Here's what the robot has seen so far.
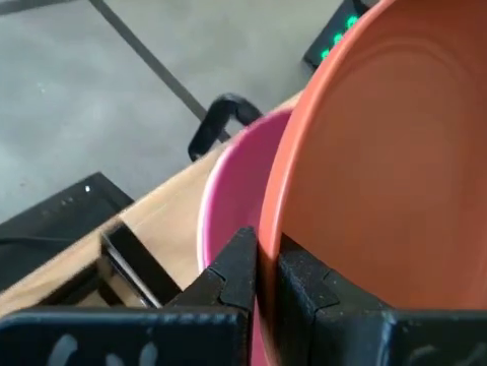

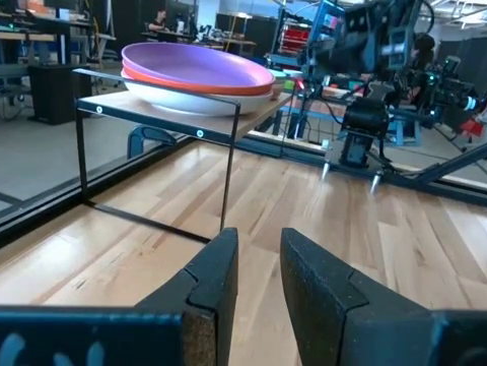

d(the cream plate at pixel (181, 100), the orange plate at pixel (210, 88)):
3.5 cm.
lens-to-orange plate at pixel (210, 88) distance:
35.3 cm.
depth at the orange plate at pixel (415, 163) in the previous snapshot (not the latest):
15.1 cm.
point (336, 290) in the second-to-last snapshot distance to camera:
6.6 cm.
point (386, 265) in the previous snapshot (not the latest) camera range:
14.8 cm.
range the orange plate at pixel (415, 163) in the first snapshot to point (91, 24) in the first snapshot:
184.4 cm.
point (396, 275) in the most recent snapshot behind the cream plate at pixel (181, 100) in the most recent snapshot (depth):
7.2 cm.
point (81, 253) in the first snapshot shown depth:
28.5 cm.
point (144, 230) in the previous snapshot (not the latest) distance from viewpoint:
32.0 cm.
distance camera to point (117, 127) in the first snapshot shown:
138.2 cm.
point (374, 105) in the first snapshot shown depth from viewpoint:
13.1 cm.
